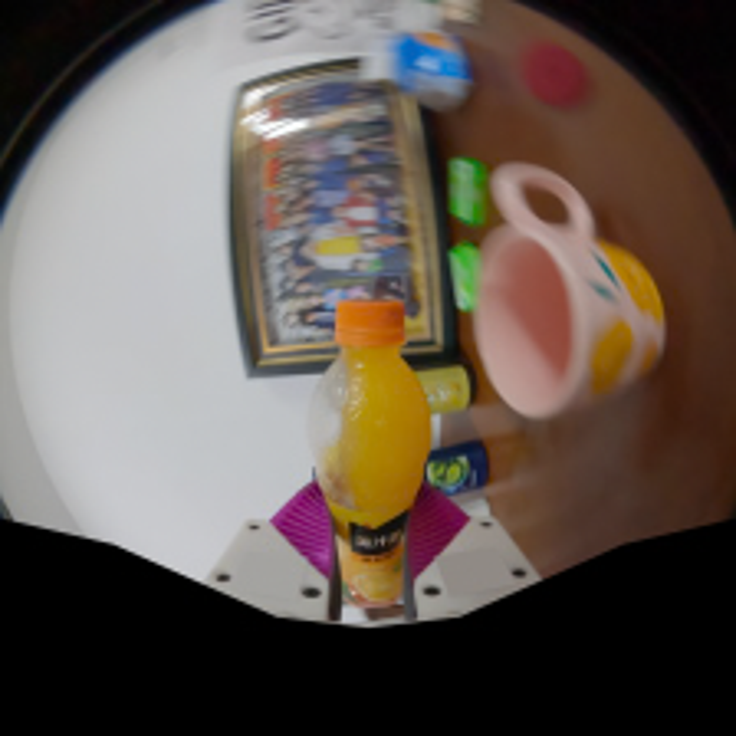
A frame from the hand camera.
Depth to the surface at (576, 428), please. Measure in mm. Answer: 193 millimetres
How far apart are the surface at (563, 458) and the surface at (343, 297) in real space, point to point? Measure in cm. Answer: 36.8 centimetres
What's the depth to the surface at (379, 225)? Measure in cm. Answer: 39.7 centimetres
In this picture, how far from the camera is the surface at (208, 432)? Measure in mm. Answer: 538 millimetres
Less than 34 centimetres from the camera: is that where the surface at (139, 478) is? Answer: nope
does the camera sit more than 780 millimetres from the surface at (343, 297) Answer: nope
